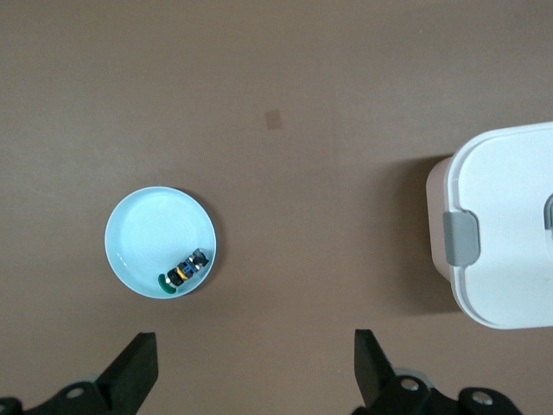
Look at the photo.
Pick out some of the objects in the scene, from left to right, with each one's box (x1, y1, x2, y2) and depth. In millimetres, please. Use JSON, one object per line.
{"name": "light blue plate", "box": [105, 187, 216, 299], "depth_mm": 559}
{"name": "small toy figure", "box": [158, 249, 208, 294], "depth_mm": 530}
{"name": "white plastic container", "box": [427, 122, 553, 329], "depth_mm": 378}

